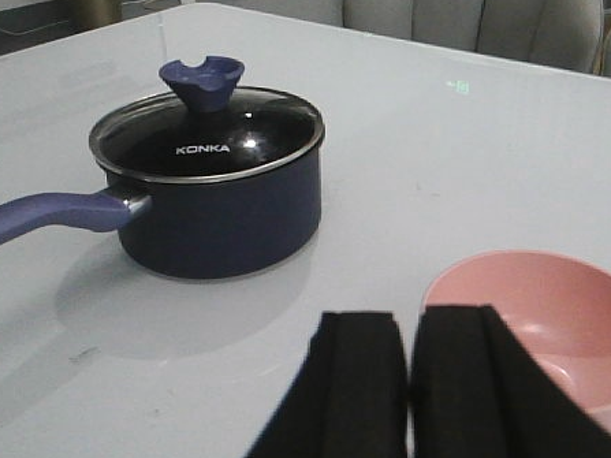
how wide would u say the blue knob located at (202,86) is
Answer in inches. 1.9 in
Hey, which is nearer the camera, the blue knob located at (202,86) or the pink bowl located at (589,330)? the pink bowl
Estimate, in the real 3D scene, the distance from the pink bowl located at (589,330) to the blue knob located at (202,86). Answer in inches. 12.2 in
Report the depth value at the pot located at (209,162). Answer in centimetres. 46.5 cm
